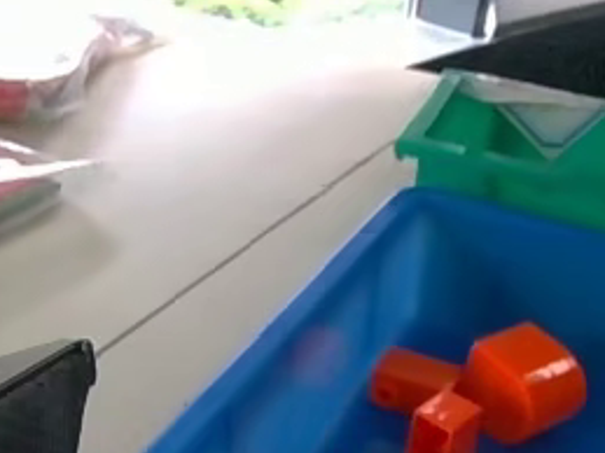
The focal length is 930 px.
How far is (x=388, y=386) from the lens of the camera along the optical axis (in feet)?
1.090

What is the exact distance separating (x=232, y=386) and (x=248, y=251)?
0.664ft

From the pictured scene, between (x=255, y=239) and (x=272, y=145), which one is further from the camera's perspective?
(x=272, y=145)

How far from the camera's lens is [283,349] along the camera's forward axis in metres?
0.272

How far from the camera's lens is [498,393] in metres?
0.314

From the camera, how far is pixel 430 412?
0.954ft

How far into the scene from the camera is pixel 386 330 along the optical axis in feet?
1.218

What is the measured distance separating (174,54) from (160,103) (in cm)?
9.8

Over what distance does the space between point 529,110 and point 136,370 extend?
0.811 ft

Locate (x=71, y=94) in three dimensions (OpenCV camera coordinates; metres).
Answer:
(-0.147, -0.084, 0.601)

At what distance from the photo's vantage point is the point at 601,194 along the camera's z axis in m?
0.371

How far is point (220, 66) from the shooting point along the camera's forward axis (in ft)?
2.257

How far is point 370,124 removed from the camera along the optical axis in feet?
2.028

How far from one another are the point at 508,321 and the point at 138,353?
0.150 metres

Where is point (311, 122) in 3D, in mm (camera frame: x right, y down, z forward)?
(7, -67, 609)

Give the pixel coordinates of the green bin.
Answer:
[582,169]
